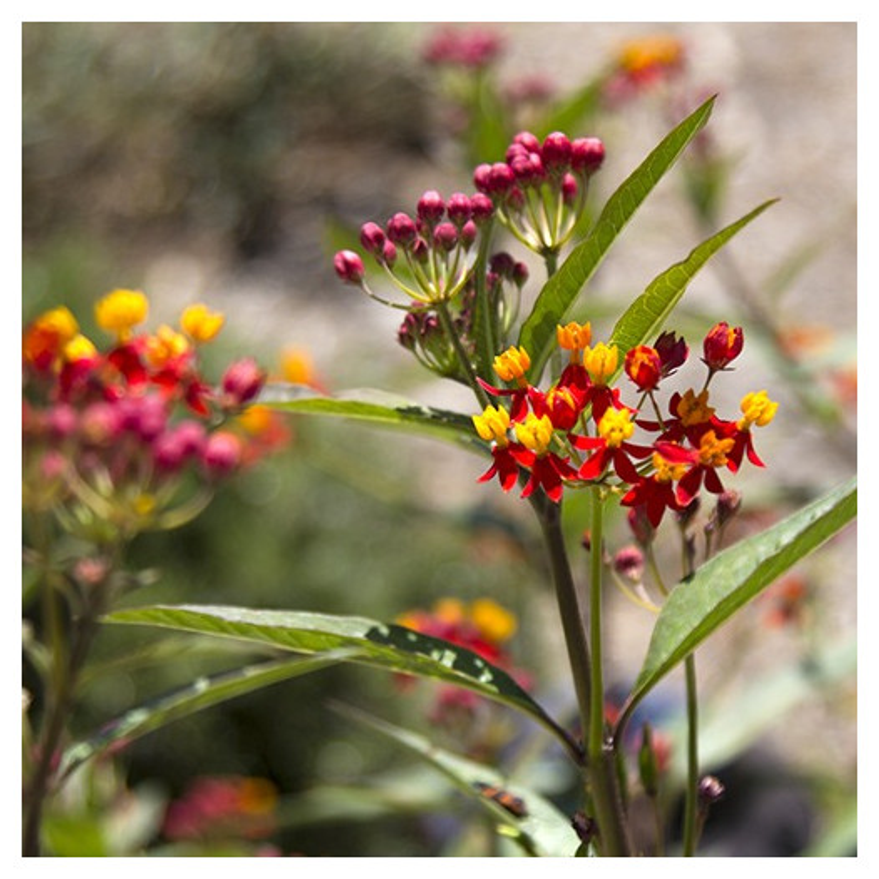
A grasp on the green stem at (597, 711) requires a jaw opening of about 0.002 m.
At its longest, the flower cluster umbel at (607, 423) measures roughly 0.045 m.
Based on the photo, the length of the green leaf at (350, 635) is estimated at 0.076 m.
